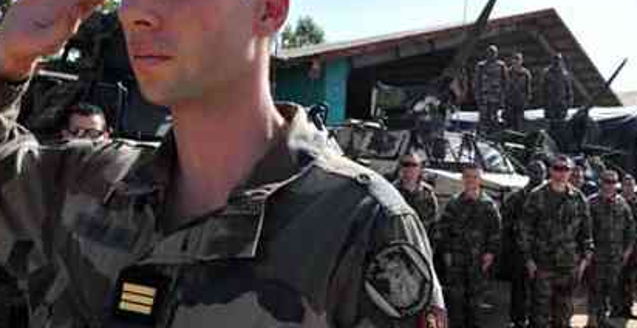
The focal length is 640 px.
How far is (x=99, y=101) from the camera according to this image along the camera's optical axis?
18.2 feet

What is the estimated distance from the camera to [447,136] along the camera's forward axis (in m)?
8.46

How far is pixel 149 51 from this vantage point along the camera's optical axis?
40.9 inches

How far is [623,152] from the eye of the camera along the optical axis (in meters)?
12.9

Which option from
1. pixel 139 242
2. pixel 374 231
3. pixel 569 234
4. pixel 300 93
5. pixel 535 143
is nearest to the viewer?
pixel 374 231

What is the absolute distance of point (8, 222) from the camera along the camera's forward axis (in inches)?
49.9

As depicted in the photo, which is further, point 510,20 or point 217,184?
point 510,20

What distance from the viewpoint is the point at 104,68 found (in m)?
6.03

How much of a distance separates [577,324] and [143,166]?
6.92 metres

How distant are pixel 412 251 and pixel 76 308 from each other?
59 centimetres

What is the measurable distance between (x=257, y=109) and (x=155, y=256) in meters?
0.30

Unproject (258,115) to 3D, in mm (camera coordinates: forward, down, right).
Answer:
(1157, -87, -105)

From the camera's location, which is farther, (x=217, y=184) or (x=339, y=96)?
(x=339, y=96)

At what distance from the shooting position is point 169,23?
1.04 metres

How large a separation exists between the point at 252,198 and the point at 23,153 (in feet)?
1.80

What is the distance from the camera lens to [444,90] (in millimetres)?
10229

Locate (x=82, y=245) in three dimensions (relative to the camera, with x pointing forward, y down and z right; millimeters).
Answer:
(1184, 144, -416)

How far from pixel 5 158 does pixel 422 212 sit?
515 centimetres

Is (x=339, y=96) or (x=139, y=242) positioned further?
(x=339, y=96)

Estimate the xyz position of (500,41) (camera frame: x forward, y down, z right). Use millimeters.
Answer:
(18202, -3594, 5313)

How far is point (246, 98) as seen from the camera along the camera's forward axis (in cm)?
113

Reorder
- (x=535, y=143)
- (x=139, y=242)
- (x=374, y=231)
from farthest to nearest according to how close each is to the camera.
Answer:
(x=535, y=143)
(x=139, y=242)
(x=374, y=231)

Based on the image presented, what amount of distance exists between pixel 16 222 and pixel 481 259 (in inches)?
205
